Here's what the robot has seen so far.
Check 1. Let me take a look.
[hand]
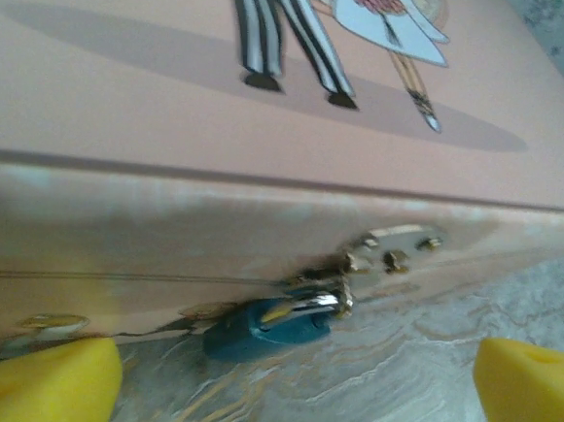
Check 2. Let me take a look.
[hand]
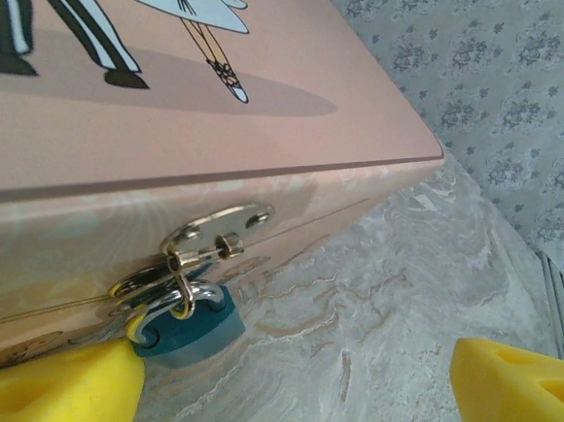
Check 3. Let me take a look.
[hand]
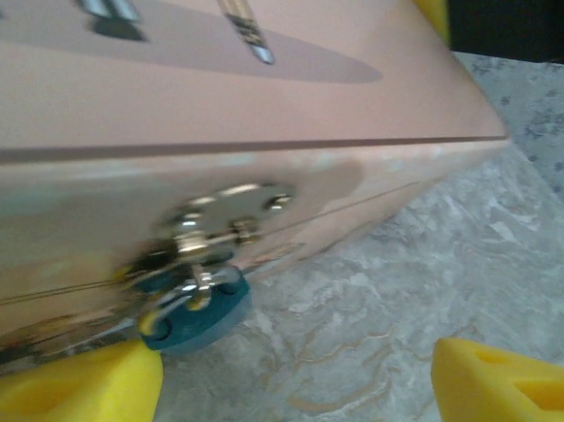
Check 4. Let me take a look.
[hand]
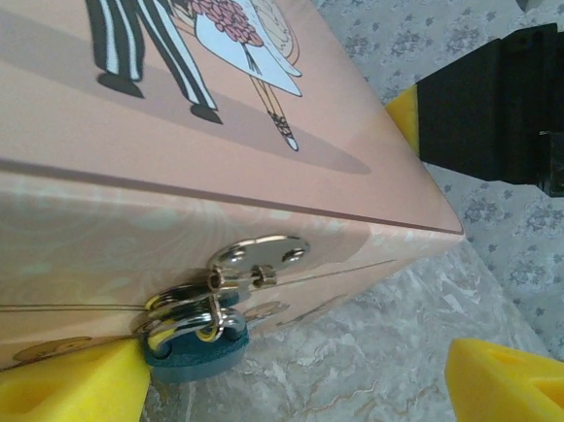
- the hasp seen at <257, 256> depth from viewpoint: 68 mm
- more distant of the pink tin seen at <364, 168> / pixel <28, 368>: the pink tin seen at <364, 168>
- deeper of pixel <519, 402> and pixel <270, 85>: pixel <270, 85>
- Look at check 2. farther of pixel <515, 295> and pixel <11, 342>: pixel <515, 295>
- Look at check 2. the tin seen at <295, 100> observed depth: 84 mm
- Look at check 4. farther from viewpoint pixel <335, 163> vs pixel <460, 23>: pixel <460, 23>
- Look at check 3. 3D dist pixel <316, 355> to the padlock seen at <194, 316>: 72 mm
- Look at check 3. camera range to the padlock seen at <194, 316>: 86 mm
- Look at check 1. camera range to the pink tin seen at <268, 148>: 50 mm
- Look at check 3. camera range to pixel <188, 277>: 76 mm
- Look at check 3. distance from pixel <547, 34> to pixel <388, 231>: 116 mm
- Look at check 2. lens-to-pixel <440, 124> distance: 599 mm
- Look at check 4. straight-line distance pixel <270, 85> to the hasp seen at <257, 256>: 41 mm
